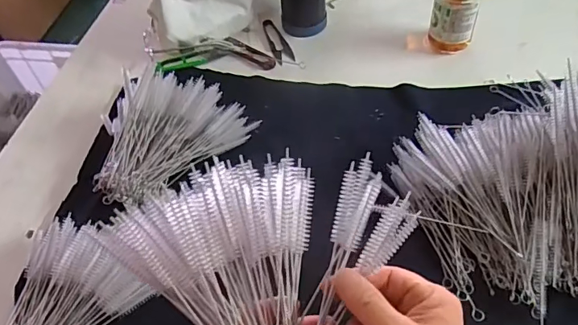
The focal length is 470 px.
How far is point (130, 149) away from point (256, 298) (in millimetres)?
285

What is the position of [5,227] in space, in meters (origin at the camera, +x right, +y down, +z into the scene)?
(-0.321, 0.073, 0.535)

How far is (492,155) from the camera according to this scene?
47.4 centimetres

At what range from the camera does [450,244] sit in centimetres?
47.0

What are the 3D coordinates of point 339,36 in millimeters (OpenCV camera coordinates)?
(75, -188, 703)

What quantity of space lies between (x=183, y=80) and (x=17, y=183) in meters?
0.235

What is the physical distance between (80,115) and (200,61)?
182mm

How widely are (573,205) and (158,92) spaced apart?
1.495 feet

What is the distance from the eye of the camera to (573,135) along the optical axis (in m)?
0.451

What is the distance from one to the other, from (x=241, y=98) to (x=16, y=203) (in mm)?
298

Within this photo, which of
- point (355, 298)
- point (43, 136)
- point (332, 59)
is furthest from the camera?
point (332, 59)

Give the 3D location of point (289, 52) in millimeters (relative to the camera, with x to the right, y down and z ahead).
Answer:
(1, -160, 686)

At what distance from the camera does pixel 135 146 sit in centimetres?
53.5

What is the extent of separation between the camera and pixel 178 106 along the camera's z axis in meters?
0.559

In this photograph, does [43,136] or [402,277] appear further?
[43,136]

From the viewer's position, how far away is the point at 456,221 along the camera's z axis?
1.606 ft

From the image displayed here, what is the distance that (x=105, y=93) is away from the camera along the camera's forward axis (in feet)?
2.169

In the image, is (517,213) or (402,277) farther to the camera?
(517,213)

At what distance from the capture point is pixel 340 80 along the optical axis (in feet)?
2.119

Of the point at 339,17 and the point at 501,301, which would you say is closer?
the point at 501,301

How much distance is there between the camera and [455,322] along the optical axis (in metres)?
0.293

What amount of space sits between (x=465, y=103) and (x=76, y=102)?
0.507 metres

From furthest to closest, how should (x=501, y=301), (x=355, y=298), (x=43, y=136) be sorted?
(x=43, y=136)
(x=501, y=301)
(x=355, y=298)
